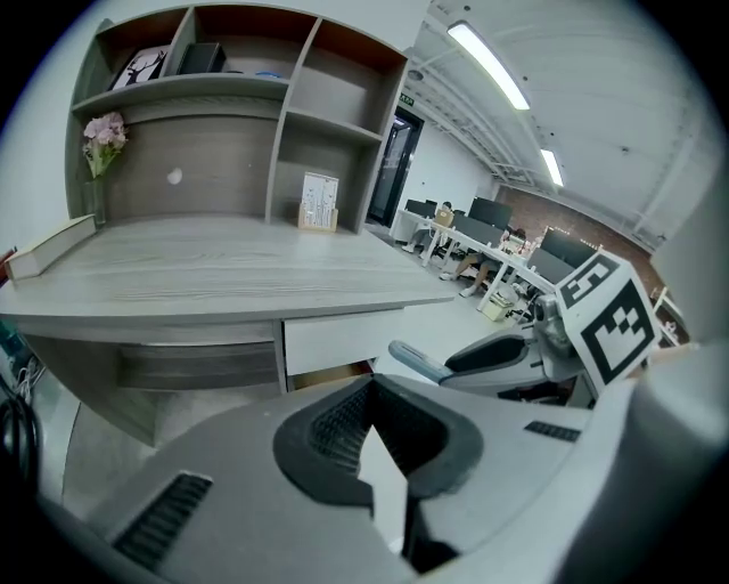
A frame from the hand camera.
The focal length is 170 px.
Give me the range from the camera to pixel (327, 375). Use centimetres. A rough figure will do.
The estimated depth of pixel (327, 375) from the camera is 38 centimetres.
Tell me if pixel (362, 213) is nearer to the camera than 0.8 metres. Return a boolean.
True
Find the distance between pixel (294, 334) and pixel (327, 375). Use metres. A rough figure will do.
From pixel (294, 334) to pixel (327, 375) it is 0.23 metres.
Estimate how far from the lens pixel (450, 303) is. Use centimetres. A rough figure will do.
Pixel (450, 303) lies at roughly 190 centimetres from the camera.
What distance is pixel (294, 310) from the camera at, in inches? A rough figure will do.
Pixel (294, 310) appears at a camera distance of 6 inches.
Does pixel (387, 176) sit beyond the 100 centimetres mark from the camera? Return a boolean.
True
